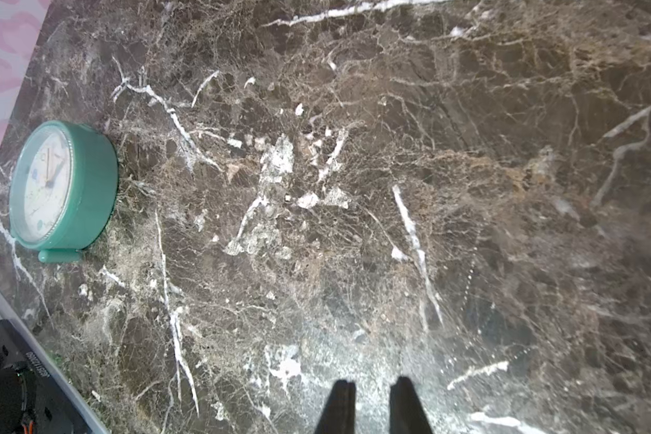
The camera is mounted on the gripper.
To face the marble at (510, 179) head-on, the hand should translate 83 mm to the right and 7 mm up.
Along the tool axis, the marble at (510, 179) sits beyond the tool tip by 126 mm.
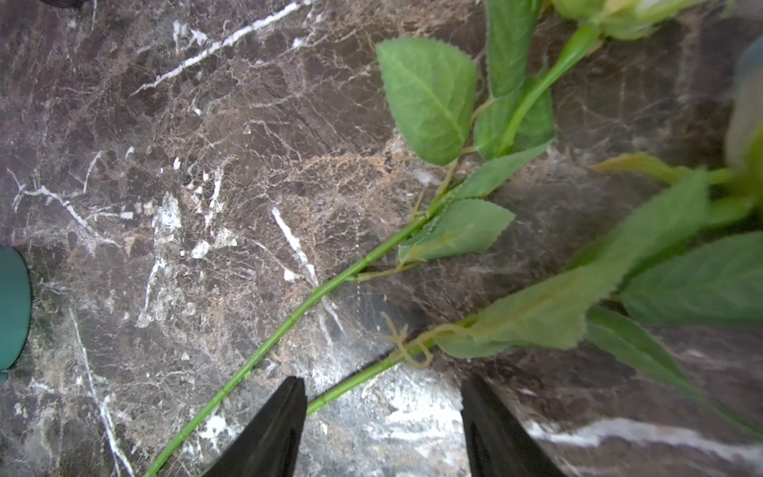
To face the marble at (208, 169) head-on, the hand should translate 127 mm to the left and 43 mm up.
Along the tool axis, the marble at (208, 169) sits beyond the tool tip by 133 mm.
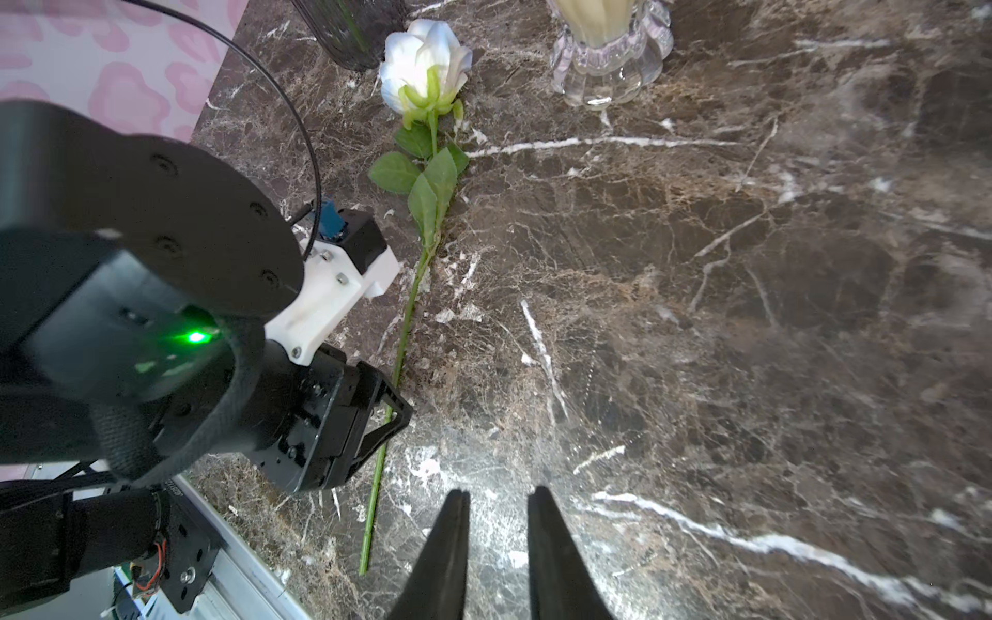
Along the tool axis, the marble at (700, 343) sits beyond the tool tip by 127 mm.
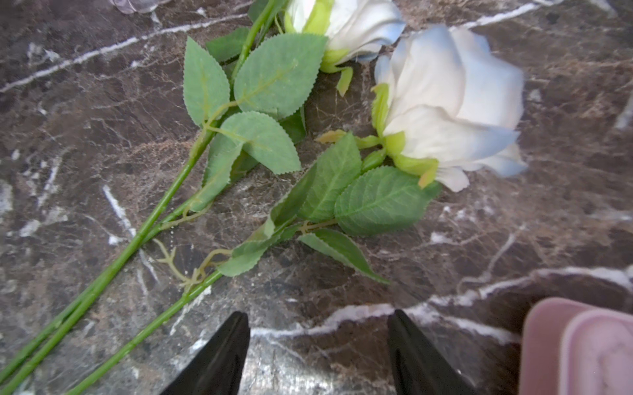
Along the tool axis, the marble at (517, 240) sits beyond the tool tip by 41 mm.
